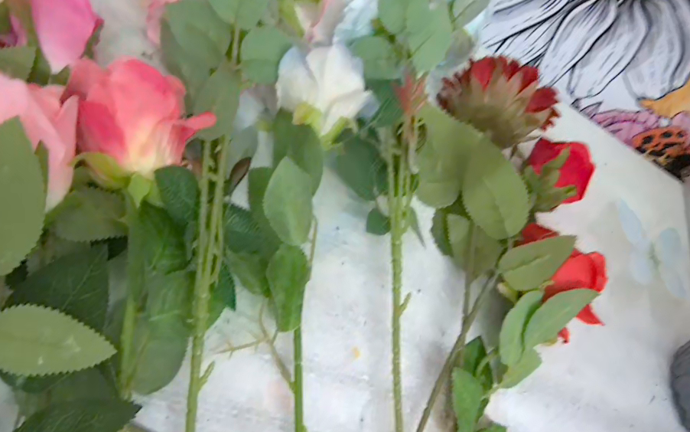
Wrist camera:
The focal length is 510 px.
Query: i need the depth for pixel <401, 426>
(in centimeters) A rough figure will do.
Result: 29cm
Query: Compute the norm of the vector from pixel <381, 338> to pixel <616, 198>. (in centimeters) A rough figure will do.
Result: 34cm
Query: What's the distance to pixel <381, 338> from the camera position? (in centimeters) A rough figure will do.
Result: 33cm
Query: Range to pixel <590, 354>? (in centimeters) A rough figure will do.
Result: 43cm
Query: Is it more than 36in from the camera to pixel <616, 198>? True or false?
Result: False
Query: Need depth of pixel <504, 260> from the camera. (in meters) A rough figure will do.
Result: 0.36m
